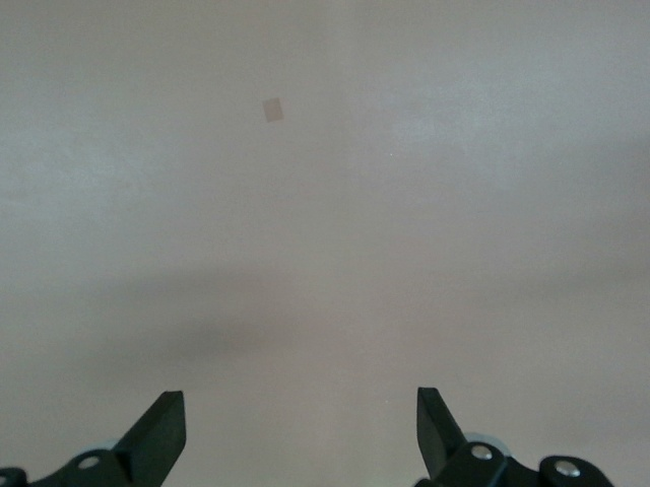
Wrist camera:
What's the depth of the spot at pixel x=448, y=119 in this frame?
0.555 meters
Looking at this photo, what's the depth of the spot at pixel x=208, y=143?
0.556 meters
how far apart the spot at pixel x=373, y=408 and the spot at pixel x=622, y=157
0.530 meters
